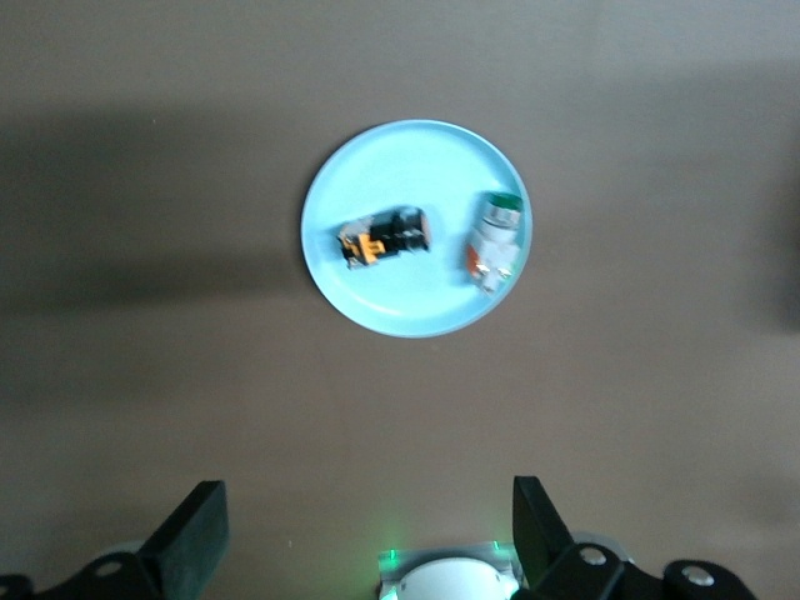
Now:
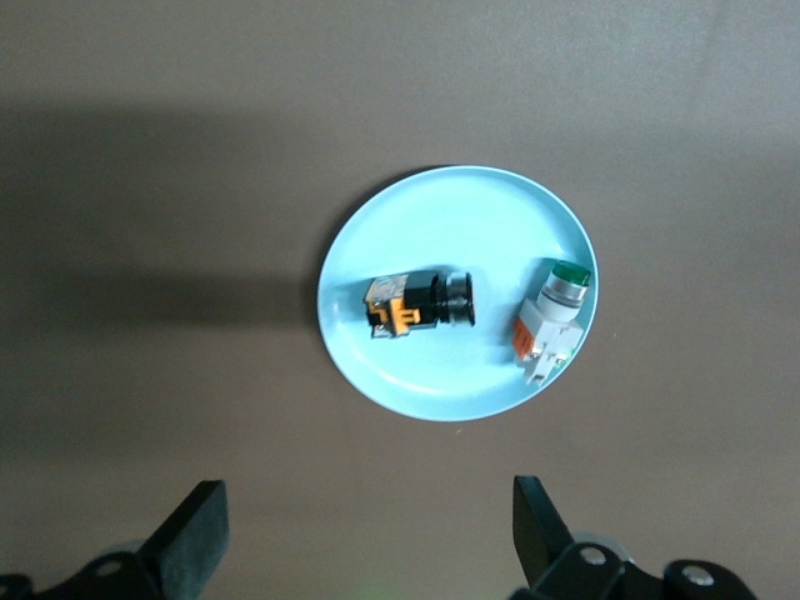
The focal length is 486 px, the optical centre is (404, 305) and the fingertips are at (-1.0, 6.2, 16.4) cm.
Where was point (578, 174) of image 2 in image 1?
[503, 118]
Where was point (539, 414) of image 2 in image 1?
[499, 326]
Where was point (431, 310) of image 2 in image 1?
[391, 241]
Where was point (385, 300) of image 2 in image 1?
[354, 236]
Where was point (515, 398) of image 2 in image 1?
[474, 311]
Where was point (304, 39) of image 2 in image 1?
[267, 32]
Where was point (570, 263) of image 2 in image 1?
[505, 193]
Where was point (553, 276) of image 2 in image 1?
[490, 205]
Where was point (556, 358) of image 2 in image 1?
[501, 272]
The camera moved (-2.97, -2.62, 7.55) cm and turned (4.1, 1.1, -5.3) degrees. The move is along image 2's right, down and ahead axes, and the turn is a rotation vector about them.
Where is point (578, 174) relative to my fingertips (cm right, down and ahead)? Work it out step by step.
Match in image 1: (503, 118)
Lens distortion: small
Corrected for the turn = (503, 118) rotated by (-4.1, -1.1, 5.3) degrees = (506, 167)
Disparity in x = 506 − 578 = -72 px
Pixels from centre = 506 − 404 = 102 px
Depth = (focal length × move right − pixels from centre × move ahead) ÷ disparity = (486 × (-2.97) − 102 × 7.55) ÷ (-72) = (-1443.42 − 770.1) ÷ (-72) = -2213.52 ÷ (-72) = 30.7 cm
Right of the camera = (x − centre x) × depth ÷ focal length = (578 − 404) × 30.7 ÷ 486 = 11.0 cm
Down from the camera = (y − centre y) × depth ÷ focal length = (174 − 305) × 30.7 ÷ 486 = -8.3 cm
From the fingertips = (right, down, depth) − fingertips = (11.0, -8.3, 30.7) − (-1.0, 6.2, 16.4) = (12.0, -14.5, 14.3) cm
If I closed now, would that point be between the fingertips? no
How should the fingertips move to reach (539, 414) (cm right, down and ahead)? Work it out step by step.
Match in image 1: (499, 326)
Lens distortion: small
Corrected for the turn = (499, 326) rotated by (-4.1, -1.1, 5.3) degrees = (486, 369)
Disparity in x = 486 − 539 = -53 px
Pixels from centre = 486 − 404 = 82 px
Depth = (focal length × move right − pixels from centre × move ahead) ÷ disparity = (486 × (-2.97) − 82 × 7.55) ÷ (-53) = (-1443.42 − 619.1) ÷ (-53) = -2062.52 ÷ (-53) = 38.9 cm
Right of the camera = (x − centre x) × depth ÷ focal length = (539 − 404) × 38.9 ÷ 486 = 10.8 cm
Down from the camera = (y − centre y) × depth ÷ focal length = (414 − 305) × 38.9 ÷ 486 = 8.7 cm
From the fingertips = (right, down, depth) − fingertips = (10.8, 8.7, 38.9) − (-1.0, 6.2, 16.4) = (11.8, 2.5, 22.5) cm
If I closed now, would that point be between the fingertips? no
